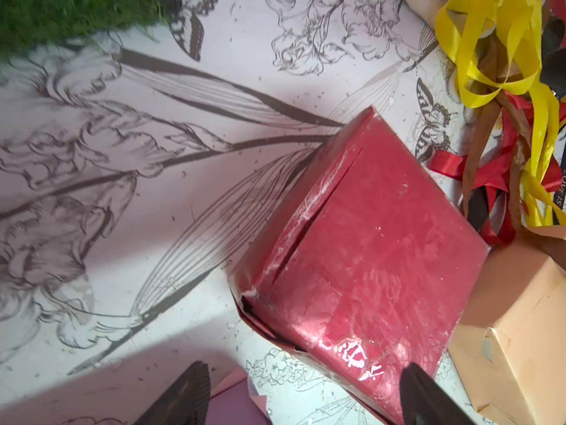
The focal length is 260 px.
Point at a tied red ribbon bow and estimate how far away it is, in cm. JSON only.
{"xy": [491, 176], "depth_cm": 30.6}
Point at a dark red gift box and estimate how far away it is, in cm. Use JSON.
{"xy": [352, 279], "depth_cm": 14.7}
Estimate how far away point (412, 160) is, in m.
0.171
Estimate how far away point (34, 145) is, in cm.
15.7
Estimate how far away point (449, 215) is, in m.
0.181
